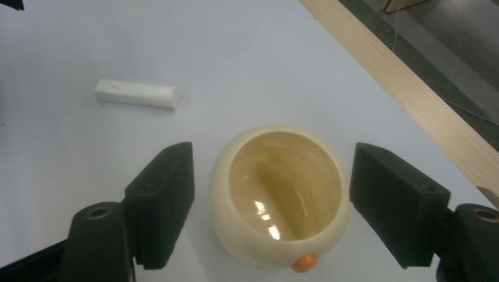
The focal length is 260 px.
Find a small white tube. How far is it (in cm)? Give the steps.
Pixel: (113, 91)
Opposite edges: (136, 103), (138, 83)
Apparent size = √((138 − 136)² + (103 − 83)²) = 20 px
Physical size ≈ 2.3 cm
Depth = focal length × physical size ÷ apparent size = 260 × 2.3 ÷ 20 = 29.9 cm
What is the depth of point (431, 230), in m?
0.068
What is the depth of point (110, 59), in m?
0.338
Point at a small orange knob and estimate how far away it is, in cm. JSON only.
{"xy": [304, 264], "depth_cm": 16.0}
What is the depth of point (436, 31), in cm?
165.6
